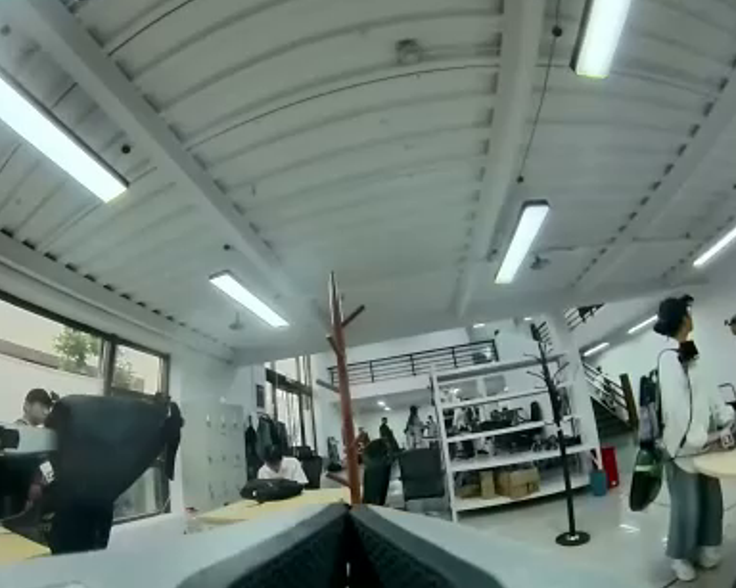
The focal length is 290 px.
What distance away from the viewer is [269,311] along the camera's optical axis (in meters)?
2.79

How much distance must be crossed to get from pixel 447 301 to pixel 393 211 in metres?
2.05

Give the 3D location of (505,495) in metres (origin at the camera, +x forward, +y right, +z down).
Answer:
(2.581, 1.612, 2.191)

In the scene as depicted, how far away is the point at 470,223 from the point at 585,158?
3.605ft

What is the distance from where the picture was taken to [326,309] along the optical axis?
12.556ft

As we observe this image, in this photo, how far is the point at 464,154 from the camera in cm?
195.5

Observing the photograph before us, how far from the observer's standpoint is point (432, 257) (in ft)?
9.98

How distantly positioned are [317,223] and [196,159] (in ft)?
3.33

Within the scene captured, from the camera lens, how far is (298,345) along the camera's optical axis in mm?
4429

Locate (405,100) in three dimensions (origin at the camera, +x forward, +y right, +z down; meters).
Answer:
(1.583, 0.216, -1.117)

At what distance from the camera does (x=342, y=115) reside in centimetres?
162.1

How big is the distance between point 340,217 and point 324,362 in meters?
4.44

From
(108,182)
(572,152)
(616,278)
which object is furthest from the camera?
(616,278)

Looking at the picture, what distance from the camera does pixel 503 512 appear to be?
253.3 cm

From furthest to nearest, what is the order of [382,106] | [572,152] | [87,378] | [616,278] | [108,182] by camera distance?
[616,278] → [87,378] → [572,152] → [382,106] → [108,182]

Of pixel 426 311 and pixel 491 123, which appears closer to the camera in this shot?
pixel 491 123

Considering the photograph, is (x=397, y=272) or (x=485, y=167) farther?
(x=397, y=272)

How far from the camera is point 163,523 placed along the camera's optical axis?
214.2 centimetres

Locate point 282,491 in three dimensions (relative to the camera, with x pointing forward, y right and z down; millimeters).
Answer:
(1731, -631, 1426)

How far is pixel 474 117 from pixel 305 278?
6.915 ft

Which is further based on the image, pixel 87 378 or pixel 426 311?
pixel 426 311

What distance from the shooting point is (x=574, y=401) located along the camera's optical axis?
10.517 feet

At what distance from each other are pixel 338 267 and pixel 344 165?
119.9cm
